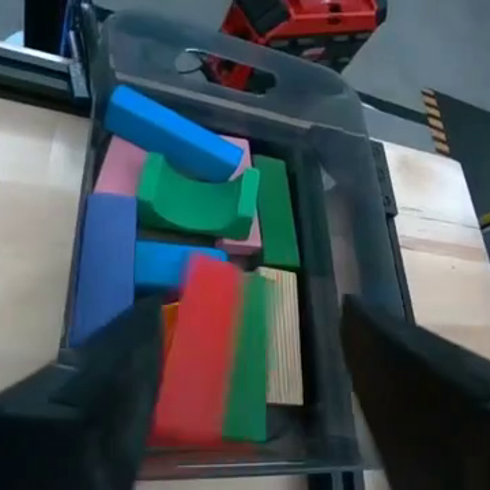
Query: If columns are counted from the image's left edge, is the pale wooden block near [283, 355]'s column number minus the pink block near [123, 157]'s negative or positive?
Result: Positive
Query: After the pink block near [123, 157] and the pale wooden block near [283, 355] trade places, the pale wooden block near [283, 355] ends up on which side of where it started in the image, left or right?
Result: Left
